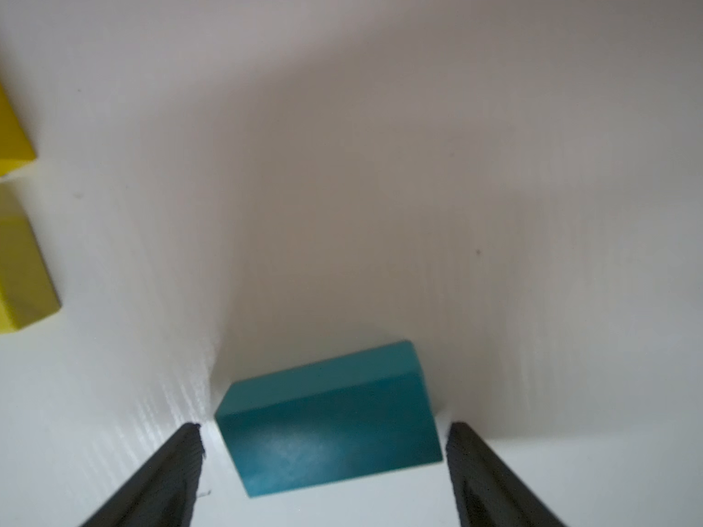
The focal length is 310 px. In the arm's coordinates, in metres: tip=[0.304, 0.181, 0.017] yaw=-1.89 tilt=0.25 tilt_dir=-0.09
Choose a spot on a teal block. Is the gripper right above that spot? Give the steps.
Teal block: pixel (328, 419)
Going straight down, the gripper lands at: (320, 447)
Error right in the image ≈ 0.003 m
Error up in the image ≈ 0.015 m
Image right, in the arm's axes = (cos(yaw), sin(yaw)) = (cos(-1.89), sin(-1.89)) = (-0.314, -0.949)
Image up, in the arm's axes = (-sin(yaw), cos(yaw)) = (0.949, -0.314)
Move = error right × image right + error up × image up = 0.003 × (-0.314, -0.949) + 0.015 × (0.949, -0.314) = (0.013, -0.008) m
Goal = tip + move = (0.304, 0.181) + (0.013, -0.008) = (0.317, 0.173) m
Length of the move = √(0.013² + (-0.008)²) = 0.015 m
Lined up (within 0.02 m)? 0.015 < 0.02, so yes
